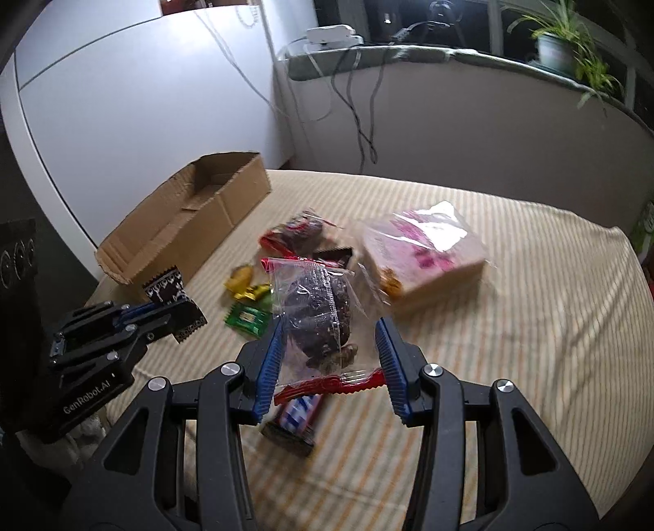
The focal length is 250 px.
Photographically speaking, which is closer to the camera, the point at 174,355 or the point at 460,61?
the point at 174,355

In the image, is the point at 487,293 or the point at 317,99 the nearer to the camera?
the point at 487,293

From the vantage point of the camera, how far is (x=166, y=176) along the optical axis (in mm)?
405

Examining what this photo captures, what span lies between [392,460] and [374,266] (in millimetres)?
151

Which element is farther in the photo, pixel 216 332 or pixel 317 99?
pixel 317 99

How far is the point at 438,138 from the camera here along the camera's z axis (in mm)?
526

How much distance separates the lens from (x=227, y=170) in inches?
15.53

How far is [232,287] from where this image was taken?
0.231 m

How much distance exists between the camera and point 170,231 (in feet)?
1.140

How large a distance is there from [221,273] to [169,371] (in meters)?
0.127

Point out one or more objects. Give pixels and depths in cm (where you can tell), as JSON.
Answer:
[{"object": "clear pink-printed bread bag", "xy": [421, 252]}, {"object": "table", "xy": [510, 286], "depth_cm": 19.4}]

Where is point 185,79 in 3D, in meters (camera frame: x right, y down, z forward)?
(-0.292, -0.366, 0.357)

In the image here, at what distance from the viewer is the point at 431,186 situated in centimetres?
31.8

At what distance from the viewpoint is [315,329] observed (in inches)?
4.05

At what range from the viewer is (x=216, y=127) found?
1.567 feet

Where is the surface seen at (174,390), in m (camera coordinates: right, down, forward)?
(-0.053, 0.046, 0.066)

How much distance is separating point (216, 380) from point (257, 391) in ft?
0.046

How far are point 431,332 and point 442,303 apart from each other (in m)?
0.030
